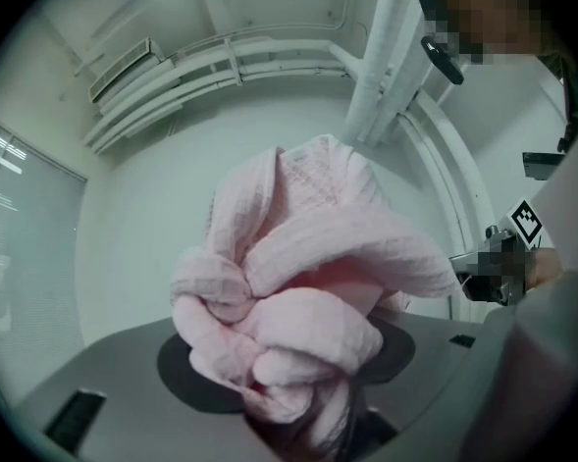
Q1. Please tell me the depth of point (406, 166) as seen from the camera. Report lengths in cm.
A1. 95.6

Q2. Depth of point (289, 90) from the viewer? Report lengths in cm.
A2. 118.9

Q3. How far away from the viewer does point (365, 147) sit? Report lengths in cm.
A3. 99.9

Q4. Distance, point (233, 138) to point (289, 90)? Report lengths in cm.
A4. 84.7

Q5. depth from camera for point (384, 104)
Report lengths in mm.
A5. 656

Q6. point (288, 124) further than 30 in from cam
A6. yes

